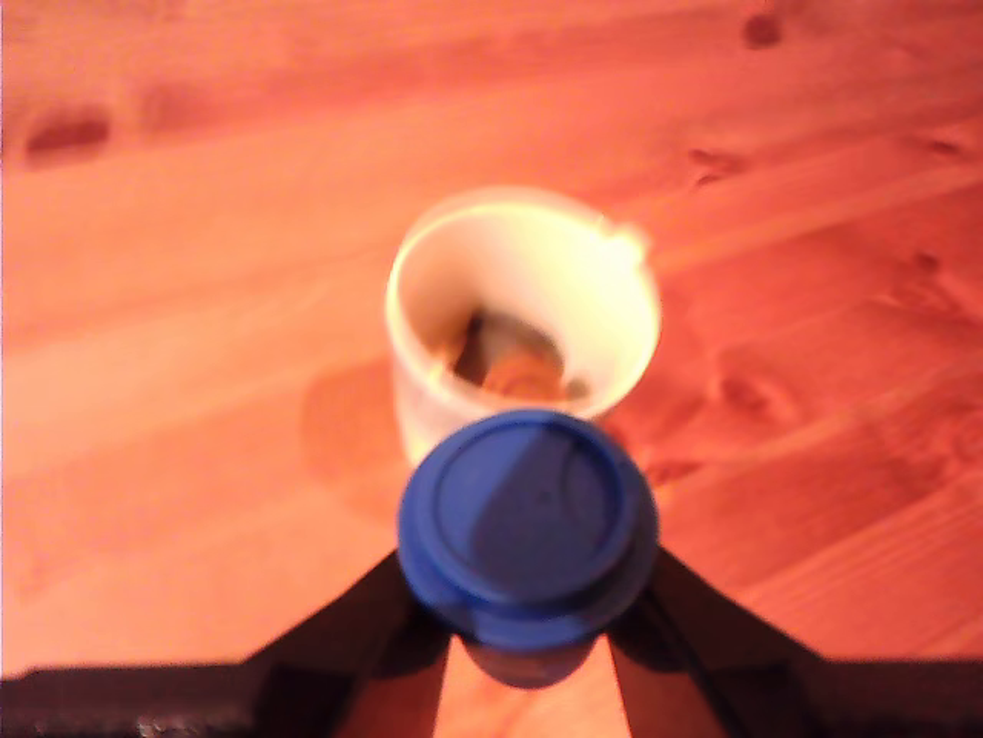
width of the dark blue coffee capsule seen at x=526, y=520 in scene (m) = 0.034
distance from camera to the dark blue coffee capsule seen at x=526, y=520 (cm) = 9.4
